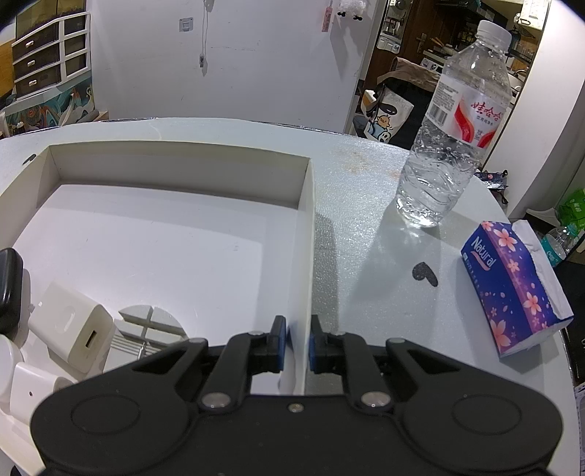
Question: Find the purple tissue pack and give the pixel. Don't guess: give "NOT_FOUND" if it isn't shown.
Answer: (512, 289)

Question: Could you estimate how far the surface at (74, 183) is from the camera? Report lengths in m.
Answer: 0.231

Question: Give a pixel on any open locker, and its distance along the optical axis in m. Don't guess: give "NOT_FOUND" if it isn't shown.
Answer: NOT_FOUND

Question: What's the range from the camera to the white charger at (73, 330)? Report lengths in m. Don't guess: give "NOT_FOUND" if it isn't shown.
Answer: 0.115

